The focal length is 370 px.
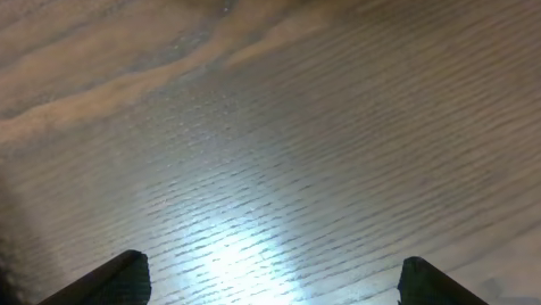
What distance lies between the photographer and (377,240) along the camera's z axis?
22.4 centimetres

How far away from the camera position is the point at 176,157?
0.211 metres

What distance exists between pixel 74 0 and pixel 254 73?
10.1cm

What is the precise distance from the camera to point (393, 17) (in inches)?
7.59

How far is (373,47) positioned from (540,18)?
90 millimetres

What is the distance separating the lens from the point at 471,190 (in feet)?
0.707

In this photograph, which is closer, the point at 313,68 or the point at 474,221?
the point at 313,68

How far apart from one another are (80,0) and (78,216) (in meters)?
0.122

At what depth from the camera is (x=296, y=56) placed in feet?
0.649

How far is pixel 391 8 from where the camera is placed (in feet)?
0.629

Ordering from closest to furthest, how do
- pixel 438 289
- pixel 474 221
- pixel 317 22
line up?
pixel 438 289
pixel 317 22
pixel 474 221

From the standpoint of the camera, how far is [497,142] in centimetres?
20.9

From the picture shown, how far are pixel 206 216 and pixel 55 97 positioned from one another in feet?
0.354

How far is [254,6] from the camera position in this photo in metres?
0.192

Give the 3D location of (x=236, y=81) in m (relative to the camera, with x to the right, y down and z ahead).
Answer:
(-0.018, -0.039, 0.201)

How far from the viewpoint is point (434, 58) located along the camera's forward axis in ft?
0.649

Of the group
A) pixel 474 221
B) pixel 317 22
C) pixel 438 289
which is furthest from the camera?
pixel 474 221

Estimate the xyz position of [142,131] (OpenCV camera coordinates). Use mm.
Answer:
(-72, -12, 208)

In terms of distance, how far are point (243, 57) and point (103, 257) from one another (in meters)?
0.148

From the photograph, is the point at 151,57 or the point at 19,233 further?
the point at 19,233

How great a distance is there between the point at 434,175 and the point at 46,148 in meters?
0.224

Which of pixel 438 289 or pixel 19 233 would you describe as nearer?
pixel 438 289

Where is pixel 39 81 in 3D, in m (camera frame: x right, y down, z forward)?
(-0.127, -0.039, 0.201)
